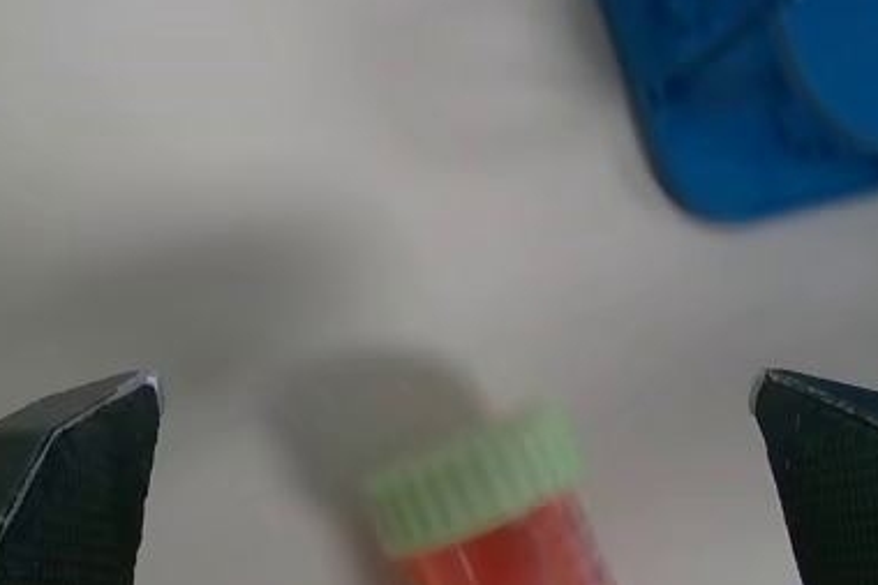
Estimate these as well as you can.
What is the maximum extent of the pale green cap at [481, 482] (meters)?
0.033 meters end to end.

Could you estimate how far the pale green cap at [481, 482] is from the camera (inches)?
Roughly 5.3 inches.

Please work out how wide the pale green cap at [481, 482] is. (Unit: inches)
Maybe 0.6 inches.

